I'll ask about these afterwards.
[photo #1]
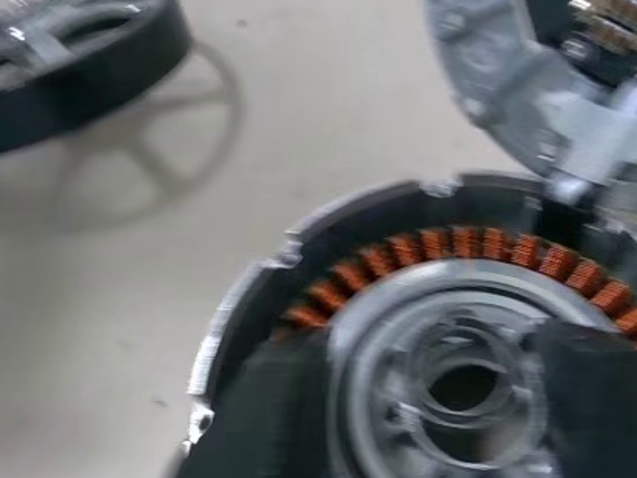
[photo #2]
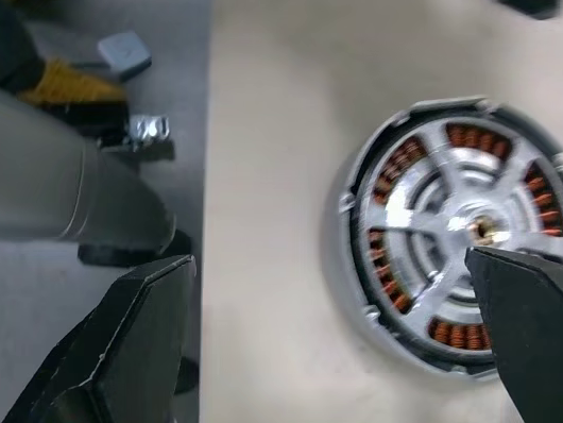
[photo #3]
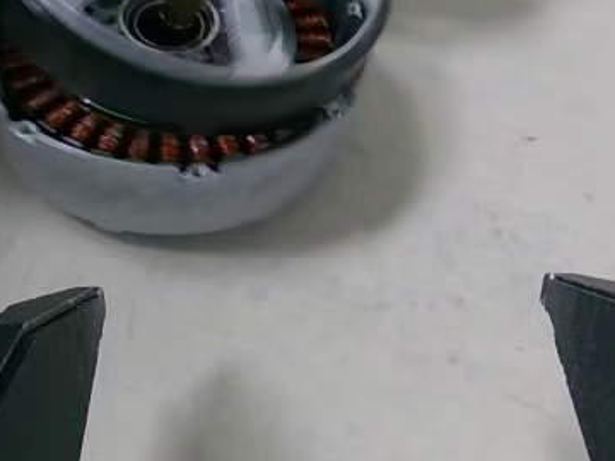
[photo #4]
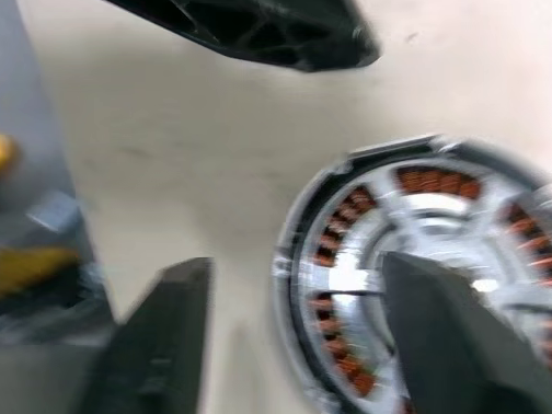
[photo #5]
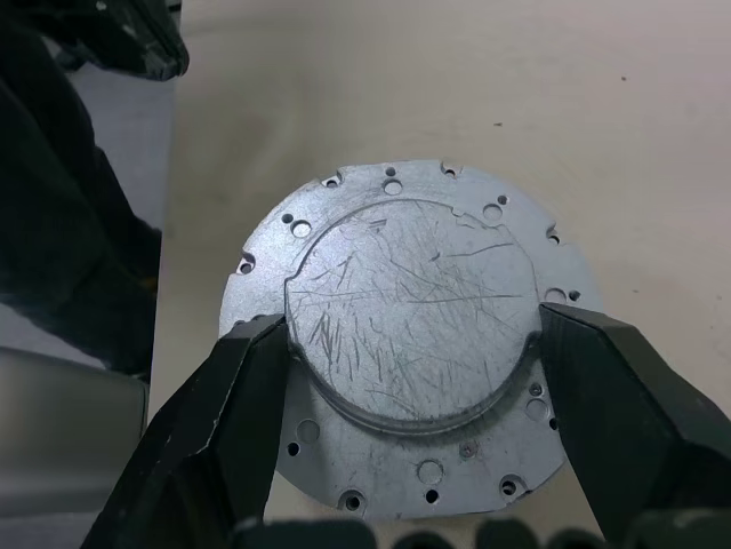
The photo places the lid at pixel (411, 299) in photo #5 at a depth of 97 millimeters.
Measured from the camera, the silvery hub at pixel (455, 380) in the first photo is 104 millimeters away.
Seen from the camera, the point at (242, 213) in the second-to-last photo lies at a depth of 146 millimeters.
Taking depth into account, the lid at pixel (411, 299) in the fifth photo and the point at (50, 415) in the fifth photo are 242 millimeters apart.
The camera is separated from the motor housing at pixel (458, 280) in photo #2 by 145 millimeters.
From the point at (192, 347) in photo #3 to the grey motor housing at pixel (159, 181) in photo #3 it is 34 millimeters.
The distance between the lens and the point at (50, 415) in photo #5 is 243 millimeters.
